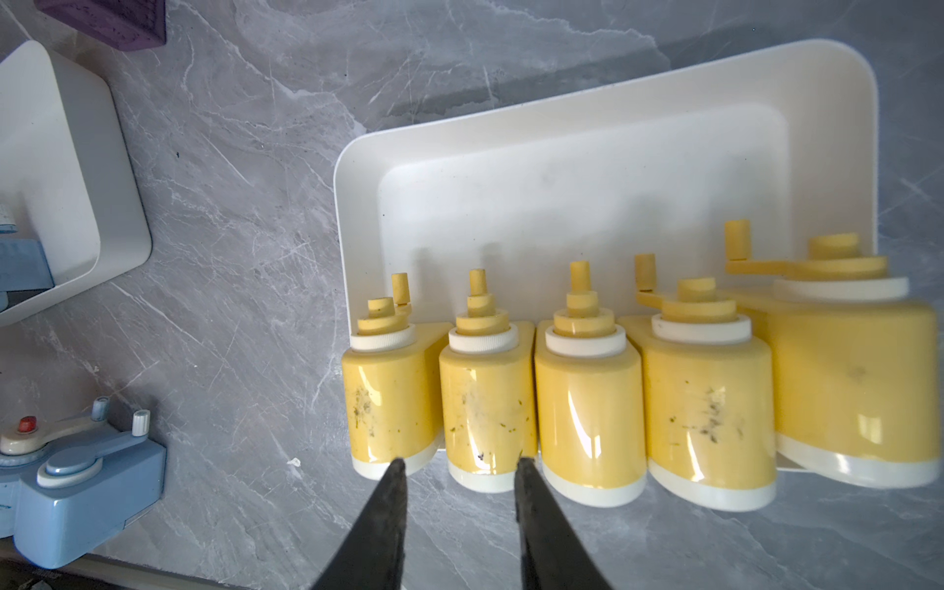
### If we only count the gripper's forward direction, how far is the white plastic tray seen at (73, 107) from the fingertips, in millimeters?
254 millimeters

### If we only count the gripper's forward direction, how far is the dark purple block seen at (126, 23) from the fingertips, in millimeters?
265 millimeters

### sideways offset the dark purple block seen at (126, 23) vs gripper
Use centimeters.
Left by 27.6 centimeters

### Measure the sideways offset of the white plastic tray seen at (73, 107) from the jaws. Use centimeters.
Left by 33.8 centimeters

